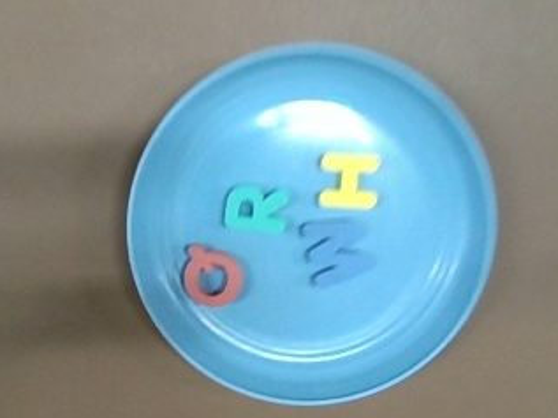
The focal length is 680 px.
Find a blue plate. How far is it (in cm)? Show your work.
Position in the image: (312, 212)
Edges: (127, 223), (495, 223)
Apparent span = 495 - 127 = 368 px
Physical span ≈ 19.7 cm
Depth = focal length * physical span / apparent span = 680 * 19.7 / 368 = 36.4 cm
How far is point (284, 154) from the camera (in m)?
0.380
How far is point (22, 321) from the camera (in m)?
0.399
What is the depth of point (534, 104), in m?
0.379
